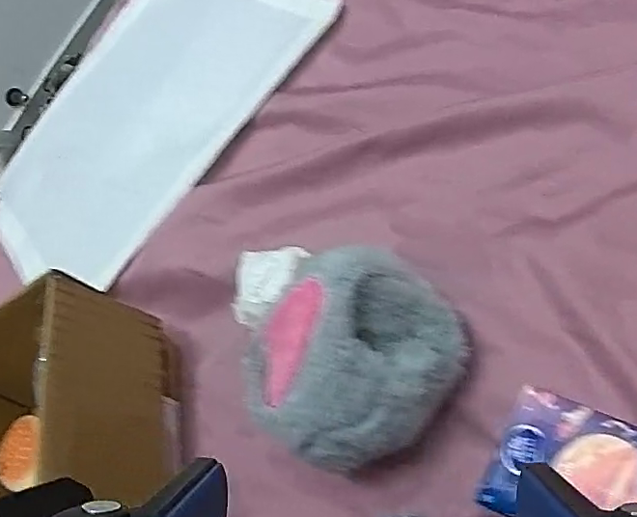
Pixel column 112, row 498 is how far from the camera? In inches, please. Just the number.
12.3

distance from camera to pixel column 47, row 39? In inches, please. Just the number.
60.2

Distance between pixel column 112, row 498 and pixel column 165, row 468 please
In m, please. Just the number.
0.040

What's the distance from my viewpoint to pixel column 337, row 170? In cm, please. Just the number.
40.4

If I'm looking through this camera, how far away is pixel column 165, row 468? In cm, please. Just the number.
34.7

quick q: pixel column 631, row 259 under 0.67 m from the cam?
Yes

